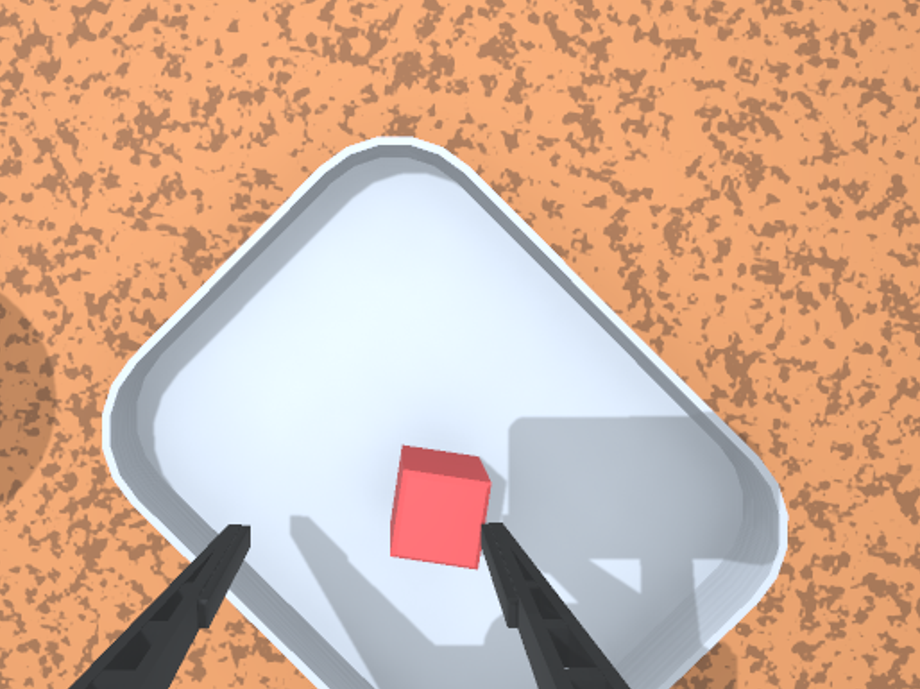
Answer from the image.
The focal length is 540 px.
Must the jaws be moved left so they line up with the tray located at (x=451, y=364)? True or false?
False.
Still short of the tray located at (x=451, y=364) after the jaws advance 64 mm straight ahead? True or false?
False.
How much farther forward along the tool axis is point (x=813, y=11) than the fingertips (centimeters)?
Around 3.3 cm.
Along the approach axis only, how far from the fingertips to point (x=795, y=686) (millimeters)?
Around 31 mm.
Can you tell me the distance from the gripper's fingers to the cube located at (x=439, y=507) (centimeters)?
Around 2.1 cm.
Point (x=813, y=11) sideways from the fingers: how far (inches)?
Right by 5.5 in.
